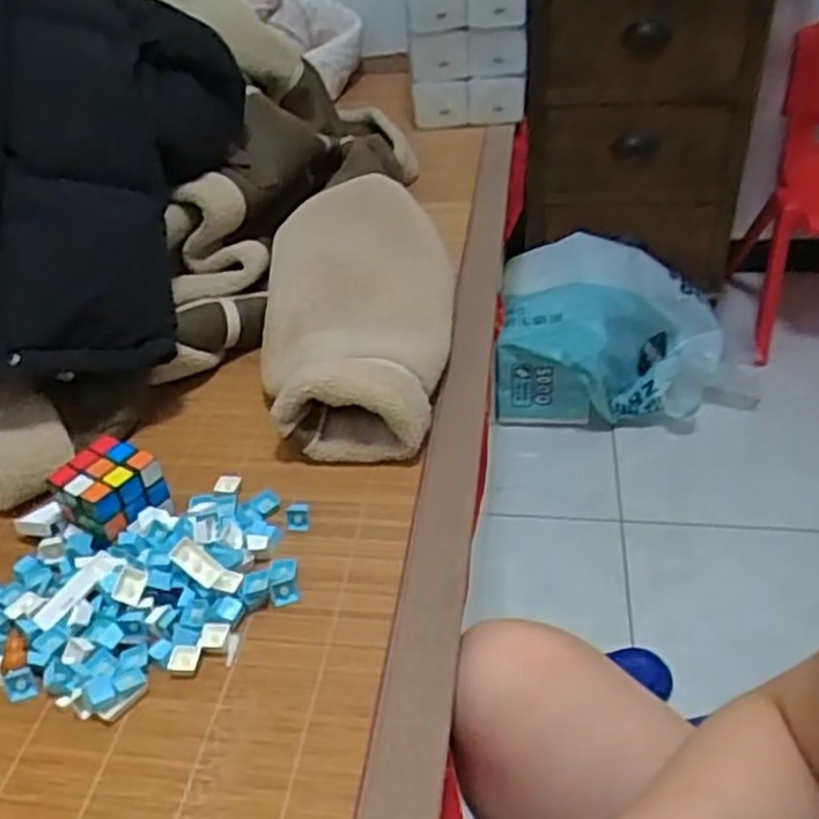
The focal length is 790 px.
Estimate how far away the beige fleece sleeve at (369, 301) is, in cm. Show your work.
Edges: (374, 173), (341, 463)
Actual size ~ 28.6 cm
Apparent size = sqrt((374 - 341)**2 + (463 - 173)**2) = 292 px
Depth = focal length * actual size / apparent size = 790 * 28.6 / 292 = 77.4 cm
